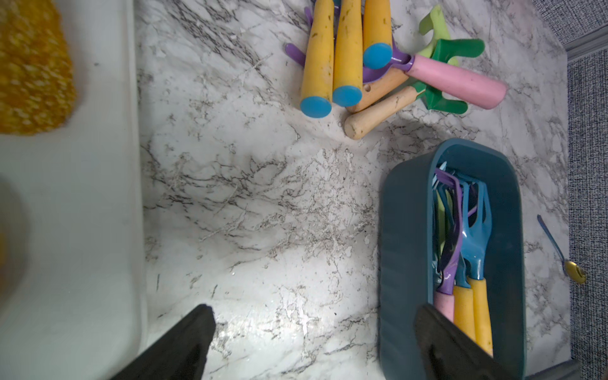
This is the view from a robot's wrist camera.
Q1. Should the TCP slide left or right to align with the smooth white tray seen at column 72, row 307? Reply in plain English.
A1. Easy: left.

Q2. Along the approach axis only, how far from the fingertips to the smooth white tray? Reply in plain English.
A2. Close to 15 millimeters.

